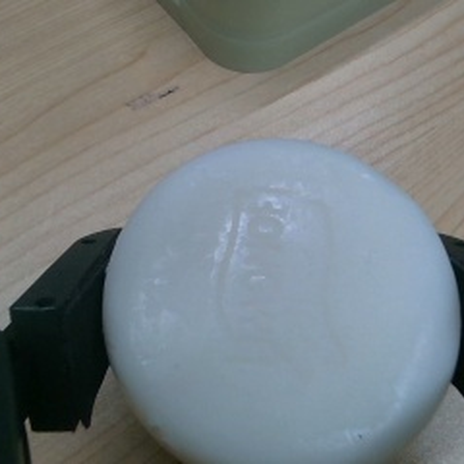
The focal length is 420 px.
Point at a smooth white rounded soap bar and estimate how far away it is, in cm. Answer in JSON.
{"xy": [281, 304], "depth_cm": 6.8}
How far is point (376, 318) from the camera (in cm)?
6.7
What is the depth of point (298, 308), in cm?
6.7
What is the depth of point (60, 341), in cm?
6.5
